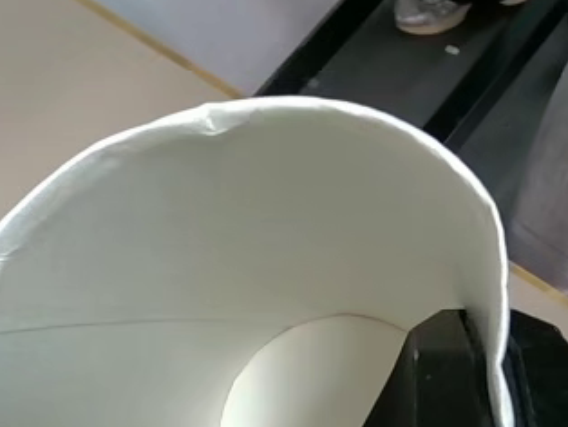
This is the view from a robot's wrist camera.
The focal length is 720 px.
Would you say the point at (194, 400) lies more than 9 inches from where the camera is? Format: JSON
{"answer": false}
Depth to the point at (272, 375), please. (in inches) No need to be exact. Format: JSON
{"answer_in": 6}
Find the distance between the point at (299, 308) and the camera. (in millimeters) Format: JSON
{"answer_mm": 138}
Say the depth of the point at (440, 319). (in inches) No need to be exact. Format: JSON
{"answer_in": 3}
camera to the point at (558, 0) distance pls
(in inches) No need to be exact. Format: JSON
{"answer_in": 44}
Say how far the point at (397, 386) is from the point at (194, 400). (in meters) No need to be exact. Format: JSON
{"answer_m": 0.07}
